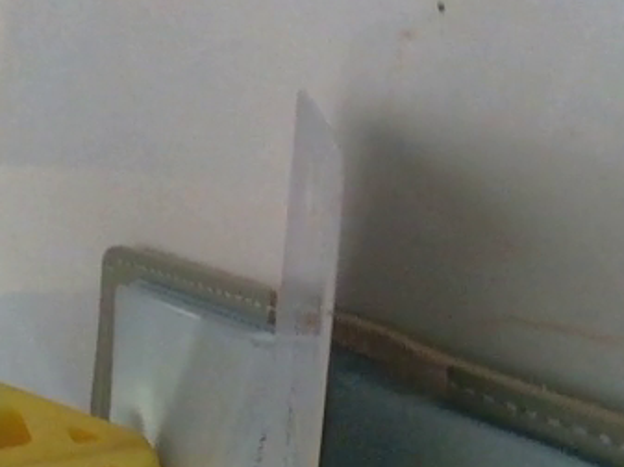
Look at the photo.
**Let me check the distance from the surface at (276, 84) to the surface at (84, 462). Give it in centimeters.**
Approximately 7.9 cm.

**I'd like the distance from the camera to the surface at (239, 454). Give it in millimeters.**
It's about 124 mm away.

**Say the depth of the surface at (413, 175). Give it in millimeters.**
Estimated at 110 mm.

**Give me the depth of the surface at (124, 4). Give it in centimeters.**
The depth is 17.3 cm.

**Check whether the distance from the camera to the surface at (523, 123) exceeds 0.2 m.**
Nope.

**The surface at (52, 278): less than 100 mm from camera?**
Nope.

